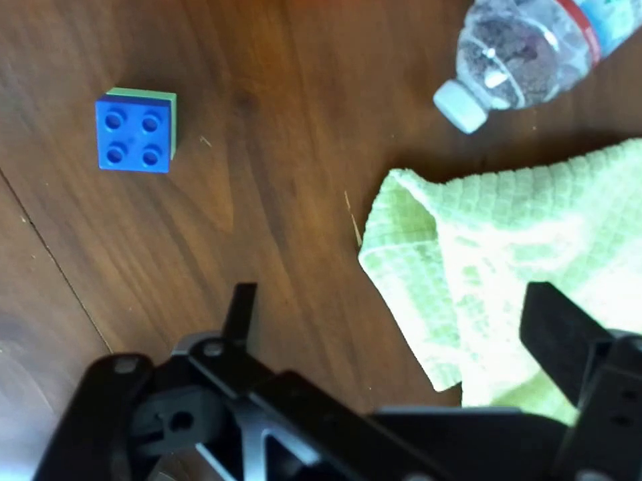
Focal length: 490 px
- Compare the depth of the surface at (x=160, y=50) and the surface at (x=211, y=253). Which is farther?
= surface at (x=211, y=253)
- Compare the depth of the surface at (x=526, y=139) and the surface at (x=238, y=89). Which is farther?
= surface at (x=526, y=139)
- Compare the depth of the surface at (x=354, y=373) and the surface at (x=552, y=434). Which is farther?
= surface at (x=354, y=373)
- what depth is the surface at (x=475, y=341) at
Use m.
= 0.340
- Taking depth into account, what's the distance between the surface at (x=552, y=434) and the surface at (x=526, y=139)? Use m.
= 0.252
